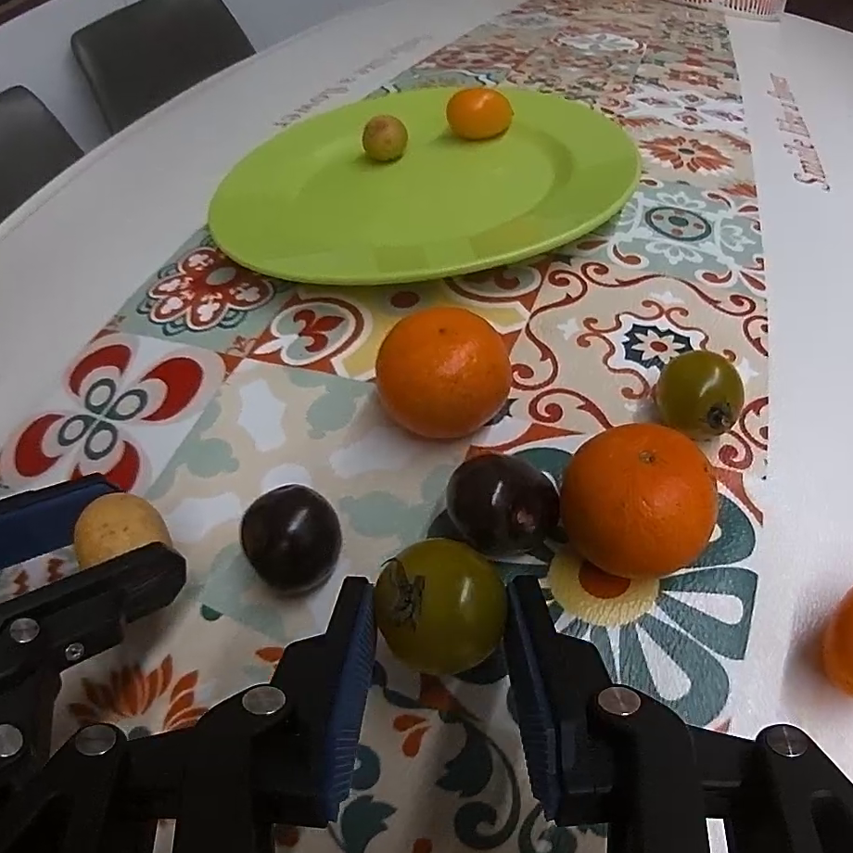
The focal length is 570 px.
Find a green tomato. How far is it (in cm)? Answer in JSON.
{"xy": [439, 596], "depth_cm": 10.6}
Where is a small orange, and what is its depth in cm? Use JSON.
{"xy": [443, 375], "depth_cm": 15.5}
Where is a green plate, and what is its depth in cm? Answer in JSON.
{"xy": [310, 211], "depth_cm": 26.8}
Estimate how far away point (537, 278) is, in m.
0.22
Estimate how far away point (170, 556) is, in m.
0.13
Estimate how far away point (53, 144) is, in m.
0.65
